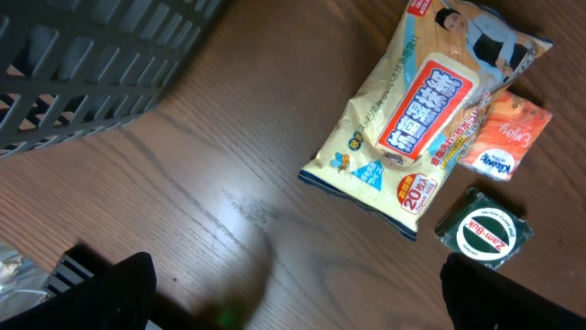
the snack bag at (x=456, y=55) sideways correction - 13.1 cm to the right
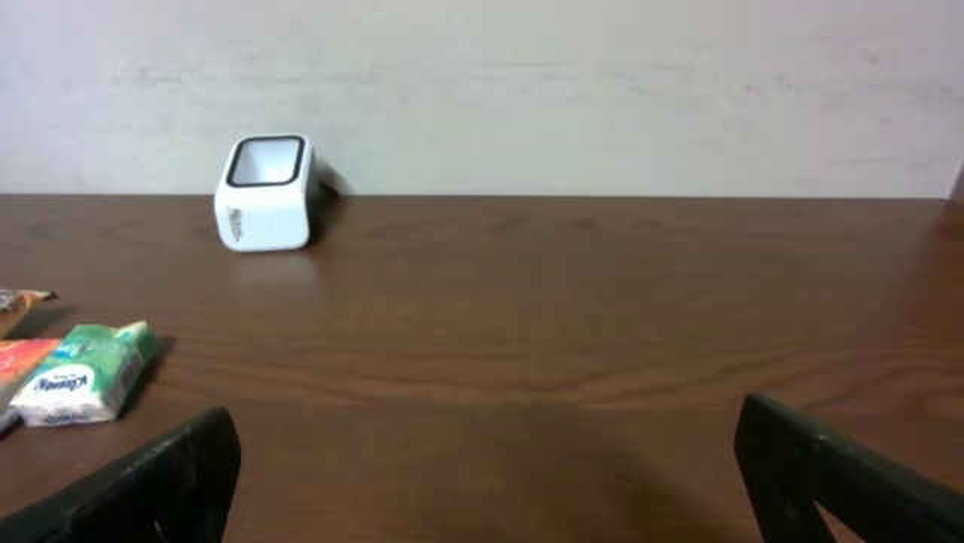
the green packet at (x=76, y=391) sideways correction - 24.8 cm to the left
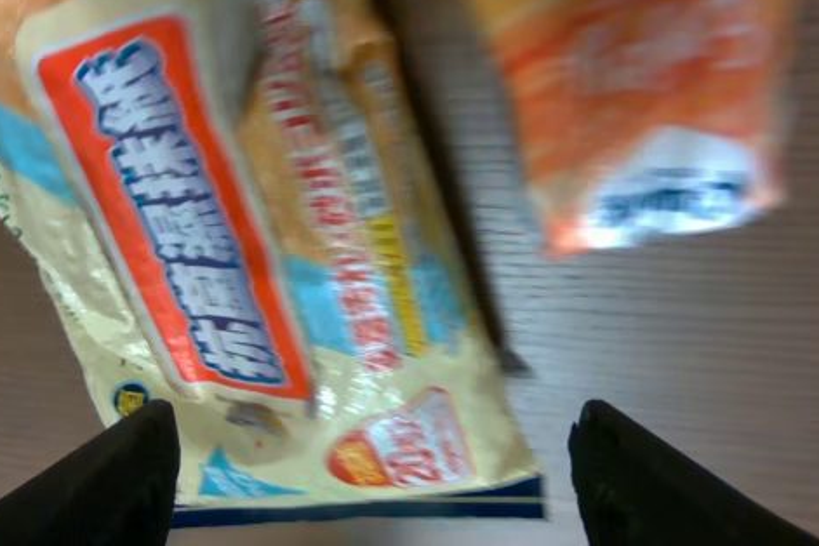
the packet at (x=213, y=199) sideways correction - 3.0 cm to the left
